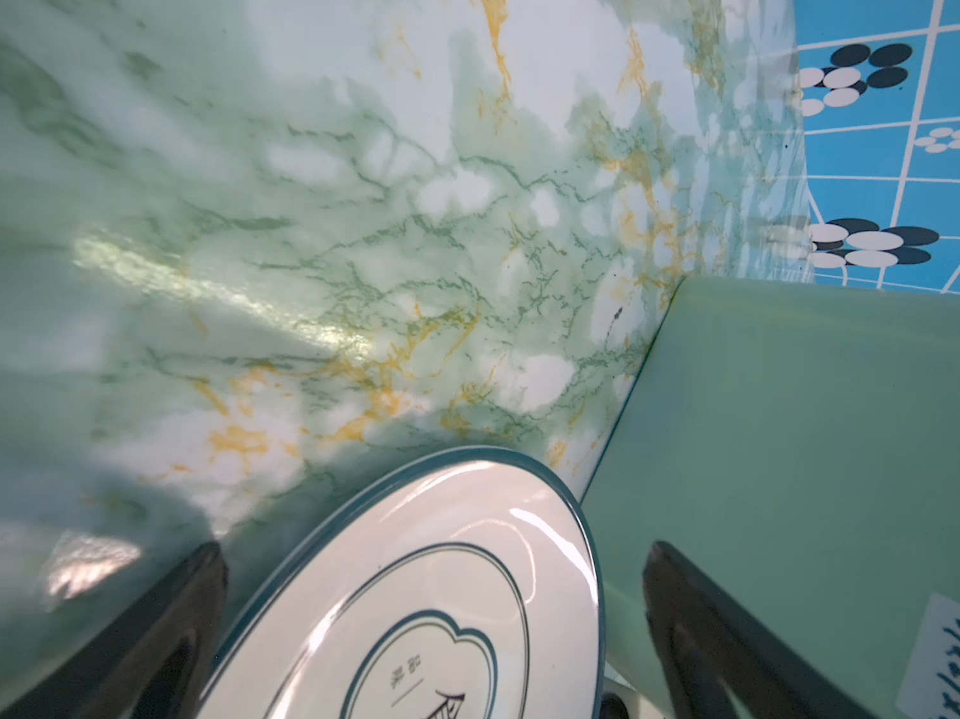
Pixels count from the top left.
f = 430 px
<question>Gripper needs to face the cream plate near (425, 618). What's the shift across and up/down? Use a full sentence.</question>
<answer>Depth aside, aligning with the cream plate near (425, 618) needs a move of 0 mm to the left and 53 mm down.</answer>
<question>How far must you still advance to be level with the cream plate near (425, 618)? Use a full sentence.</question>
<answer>Along the tool axis, the cream plate near (425, 618) sits beyond the tool tip by 20 mm.</answer>
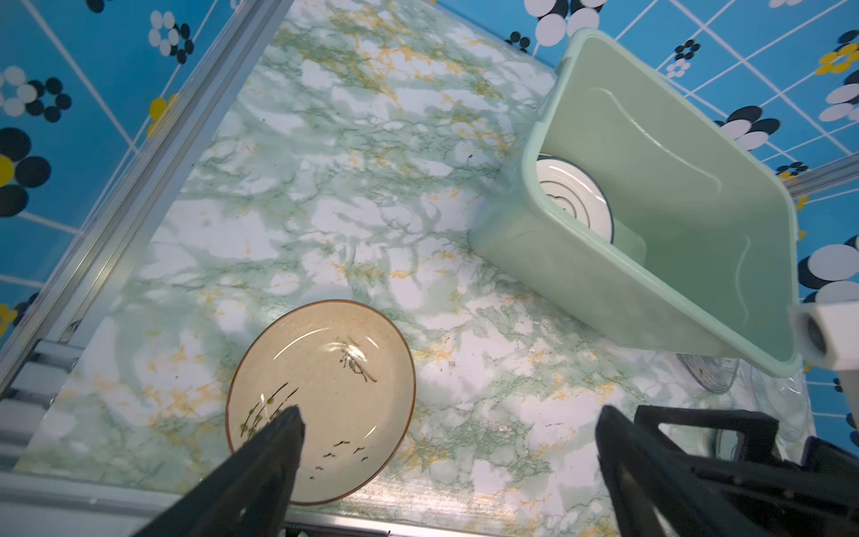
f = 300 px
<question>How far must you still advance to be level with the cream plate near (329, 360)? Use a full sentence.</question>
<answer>Along the tool axis, the cream plate near (329, 360) sits beyond the tool tip by 187 mm.</answer>
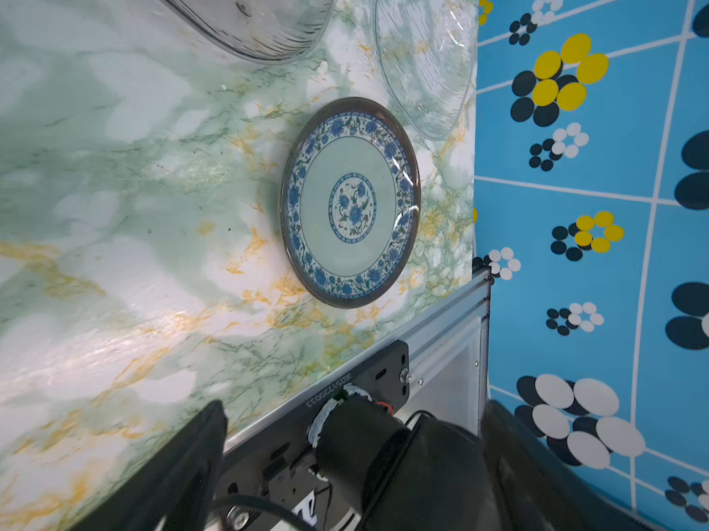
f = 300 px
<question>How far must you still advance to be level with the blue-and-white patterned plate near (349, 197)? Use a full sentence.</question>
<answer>Along the tool axis, the blue-and-white patterned plate near (349, 197) sits beyond the tool tip by 177 mm.</answer>
